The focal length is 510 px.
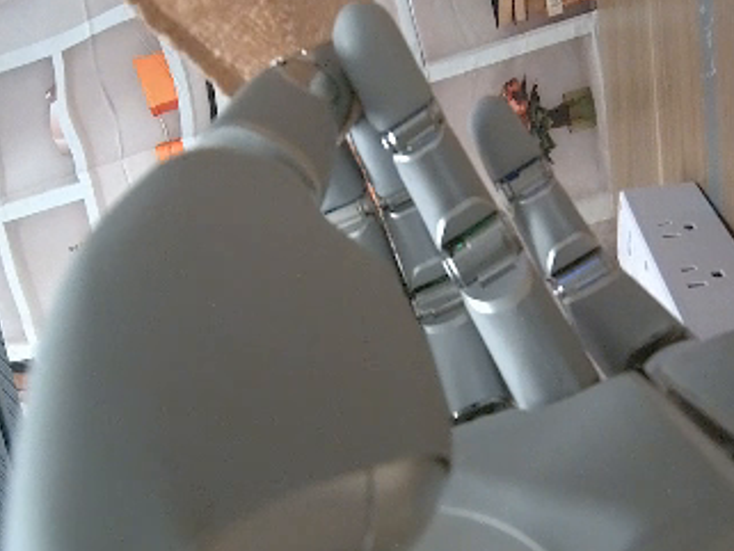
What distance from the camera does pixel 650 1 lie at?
1.202 feet

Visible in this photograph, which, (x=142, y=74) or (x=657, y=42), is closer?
(x=657, y=42)

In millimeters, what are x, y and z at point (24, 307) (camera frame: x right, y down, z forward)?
(-475, 42, 749)

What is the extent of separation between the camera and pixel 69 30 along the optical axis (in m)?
0.671

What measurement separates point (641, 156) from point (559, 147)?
0.133 m

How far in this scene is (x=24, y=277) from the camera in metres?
0.743

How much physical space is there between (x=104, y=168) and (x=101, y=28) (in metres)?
0.155

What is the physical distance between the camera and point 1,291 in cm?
75.6

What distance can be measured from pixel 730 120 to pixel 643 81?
0.495ft

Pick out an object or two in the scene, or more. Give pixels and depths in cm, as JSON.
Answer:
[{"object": "power strip", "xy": [705, 259], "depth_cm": 26.6}]

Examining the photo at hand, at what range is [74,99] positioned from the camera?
2.236 feet

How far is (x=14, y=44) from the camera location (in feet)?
2.286

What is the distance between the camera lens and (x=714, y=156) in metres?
0.293

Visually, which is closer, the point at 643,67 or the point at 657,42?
the point at 657,42

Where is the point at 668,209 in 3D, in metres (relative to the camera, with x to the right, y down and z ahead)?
(0.189, -0.038, 0.305)

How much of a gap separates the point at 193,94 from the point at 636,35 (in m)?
0.496

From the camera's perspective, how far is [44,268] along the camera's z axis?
2.406ft
